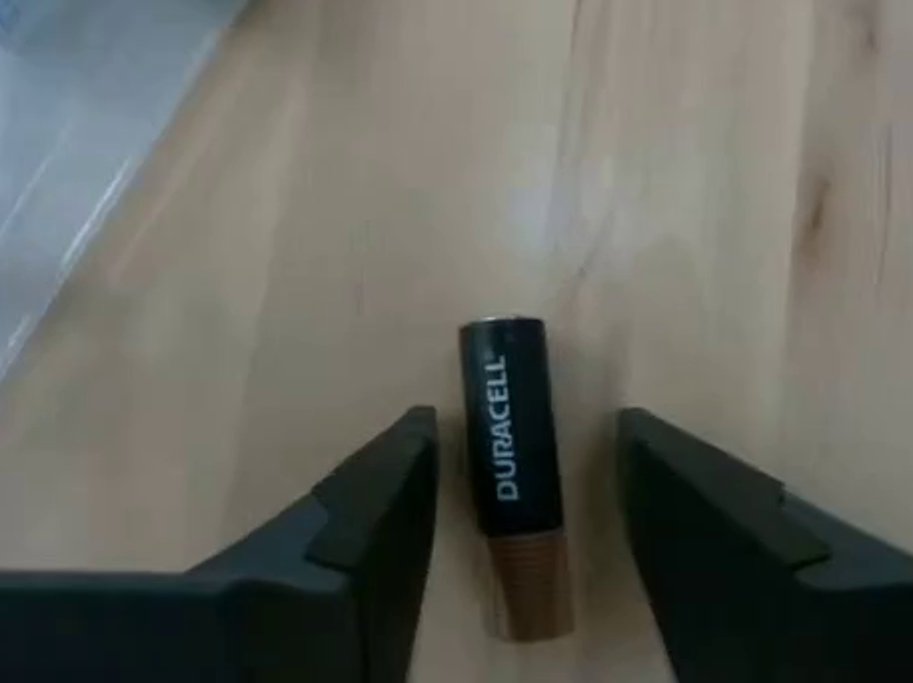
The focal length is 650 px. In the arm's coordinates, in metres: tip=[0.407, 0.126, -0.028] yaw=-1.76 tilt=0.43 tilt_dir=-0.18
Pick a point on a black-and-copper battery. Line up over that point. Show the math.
Black-and-copper battery: pixel (514, 462)
Going straight down, the gripper lands at: (536, 441)
Offset right in the picture ≈ -0.005 m
Offset up in the picture ≈ 0.000 m
Picture right, in the arm's axes = (cos(yaw), sin(yaw)) = (cos(-1.76), sin(-1.76)) = (-0.188, -0.982)
Picture up, in the arm's axes = (-sin(yaw), cos(yaw)) = (0.982, -0.188)
Move = offset right * picture right + offset up * picture up = -0.005 * (-0.188, -0.982) + 0.000 * (0.982, -0.188) = (0.001, 0.005) m
Goal = tip + move = (0.407, 0.126) + (0.001, 0.005) = (0.408, 0.131) m
Length of the move = sqrt(0.001^2 + 0.005^2) = 0.005 m
Lined up before the move (within 0.02 m)? 0.005 < 0.02, so yes
